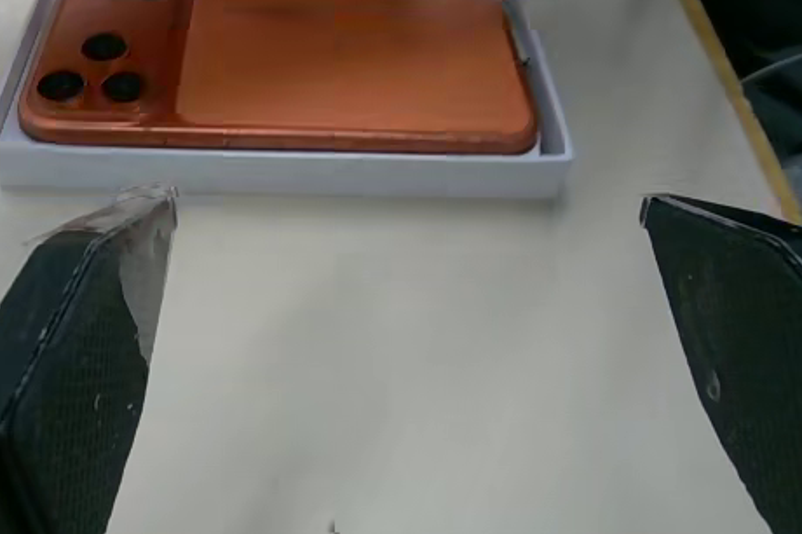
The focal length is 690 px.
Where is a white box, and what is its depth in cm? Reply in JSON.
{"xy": [30, 161], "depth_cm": 19.8}
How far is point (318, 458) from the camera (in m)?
0.159
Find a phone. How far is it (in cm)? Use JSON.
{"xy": [143, 63], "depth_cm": 21.6}
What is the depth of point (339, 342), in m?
0.177
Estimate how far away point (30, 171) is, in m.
0.199
